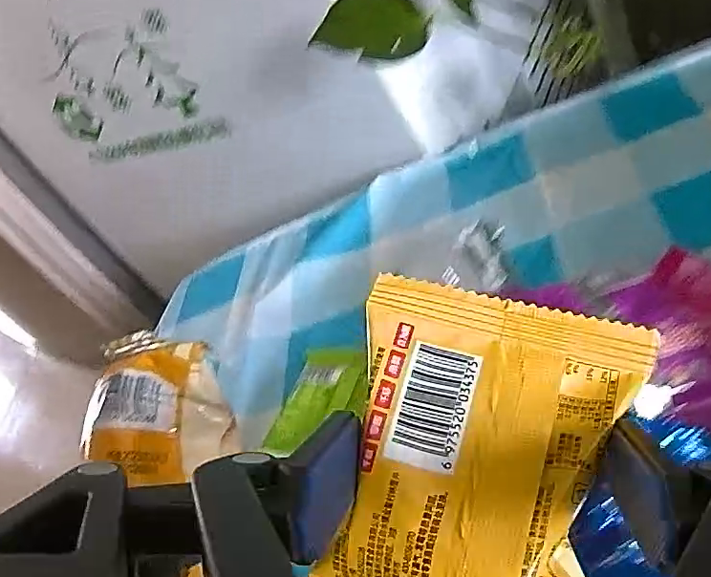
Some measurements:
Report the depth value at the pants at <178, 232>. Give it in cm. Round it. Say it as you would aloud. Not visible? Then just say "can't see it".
can't see it
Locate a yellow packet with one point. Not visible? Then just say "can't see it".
<488, 449>
